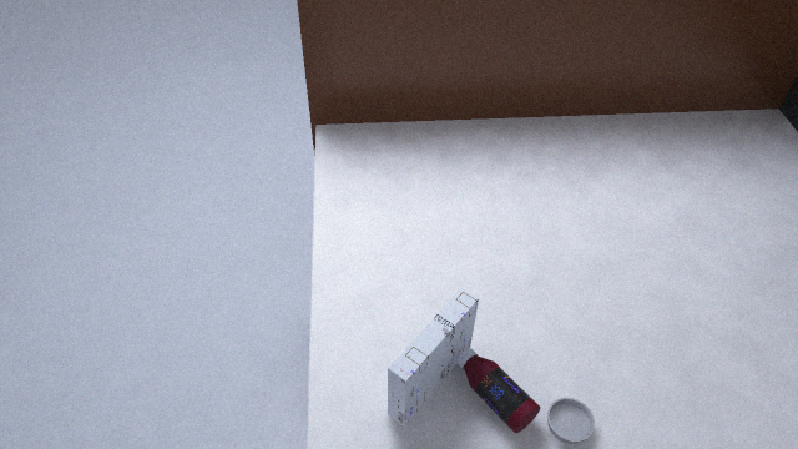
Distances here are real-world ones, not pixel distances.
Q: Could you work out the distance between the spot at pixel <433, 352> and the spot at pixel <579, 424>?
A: 243 mm
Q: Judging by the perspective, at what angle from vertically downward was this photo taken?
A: 43°
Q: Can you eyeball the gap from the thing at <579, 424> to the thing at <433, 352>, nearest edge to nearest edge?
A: 144 mm
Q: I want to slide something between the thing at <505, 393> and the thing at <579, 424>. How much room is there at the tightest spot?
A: 13 mm
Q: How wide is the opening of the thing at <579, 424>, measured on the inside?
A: 59 mm
